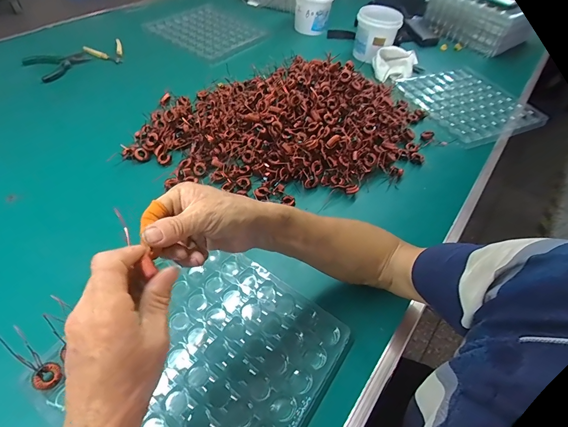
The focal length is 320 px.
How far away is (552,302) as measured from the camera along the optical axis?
230 millimetres

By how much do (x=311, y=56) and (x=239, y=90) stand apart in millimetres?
493

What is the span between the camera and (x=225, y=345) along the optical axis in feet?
1.33

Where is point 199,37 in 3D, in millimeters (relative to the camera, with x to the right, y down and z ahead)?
(-248, -515, 950)

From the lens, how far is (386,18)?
901 millimetres

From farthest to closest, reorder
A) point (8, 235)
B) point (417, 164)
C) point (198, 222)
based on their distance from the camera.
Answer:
point (417, 164)
point (8, 235)
point (198, 222)

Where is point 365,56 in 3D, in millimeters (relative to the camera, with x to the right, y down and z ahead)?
(238, -458, 944)

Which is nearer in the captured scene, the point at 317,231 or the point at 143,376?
the point at 143,376

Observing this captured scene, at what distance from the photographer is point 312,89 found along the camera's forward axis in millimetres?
669

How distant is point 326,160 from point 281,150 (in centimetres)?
8.6

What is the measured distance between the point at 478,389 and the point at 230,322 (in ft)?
0.96

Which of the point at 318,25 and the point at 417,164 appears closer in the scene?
the point at 417,164

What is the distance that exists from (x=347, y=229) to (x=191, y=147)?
37.3 centimetres

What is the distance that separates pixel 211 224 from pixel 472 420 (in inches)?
9.51

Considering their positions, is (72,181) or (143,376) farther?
(72,181)

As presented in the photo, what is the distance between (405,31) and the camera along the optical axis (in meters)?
1.04

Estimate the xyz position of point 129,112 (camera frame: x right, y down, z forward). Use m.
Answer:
(-0.332, -0.216, 0.695)

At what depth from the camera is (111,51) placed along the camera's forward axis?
2.795ft

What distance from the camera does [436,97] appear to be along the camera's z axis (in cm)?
84.9

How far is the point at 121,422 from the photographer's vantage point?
8.28 inches

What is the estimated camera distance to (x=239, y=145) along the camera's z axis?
62.7 cm

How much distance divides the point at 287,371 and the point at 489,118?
77.8cm

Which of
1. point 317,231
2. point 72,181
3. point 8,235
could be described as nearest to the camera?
point 317,231
